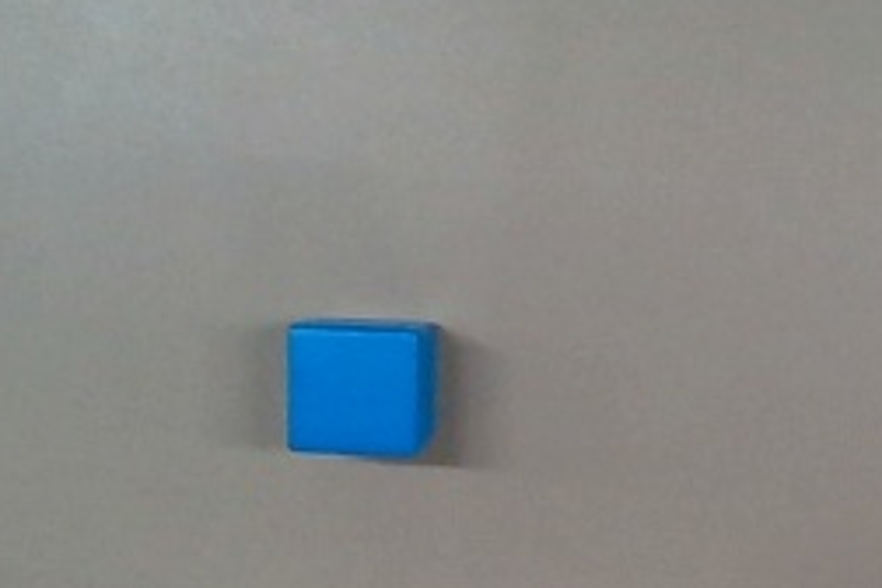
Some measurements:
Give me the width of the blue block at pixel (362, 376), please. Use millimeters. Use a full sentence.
The physical width of the blue block at pixel (362, 376) comes out to 55 mm.
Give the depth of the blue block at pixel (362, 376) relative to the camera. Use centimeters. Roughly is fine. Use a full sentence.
Relative to the camera, the blue block at pixel (362, 376) sits at a depth of 51 cm.
